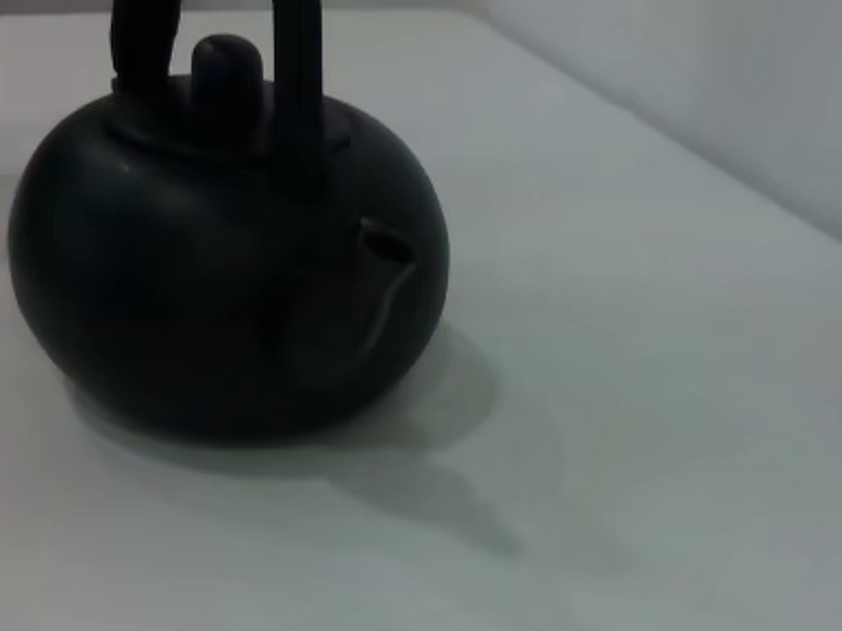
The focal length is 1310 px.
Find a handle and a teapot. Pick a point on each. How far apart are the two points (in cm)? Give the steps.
Handle: pixel (296, 33), depth ≈ 34.2 cm
Teapot: pixel (229, 270), depth ≈ 35.0 cm
Gap in the image plane ≈ 6.3 cm
Depth gap = 35.0 − 34.2 = 0.8 cm
Distance = √(gap in the image plane² + depth gap²) = √(6.3² + 0.8²) = 6.4 cm
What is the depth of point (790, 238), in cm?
57.4
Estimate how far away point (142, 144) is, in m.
0.357
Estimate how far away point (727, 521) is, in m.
0.386
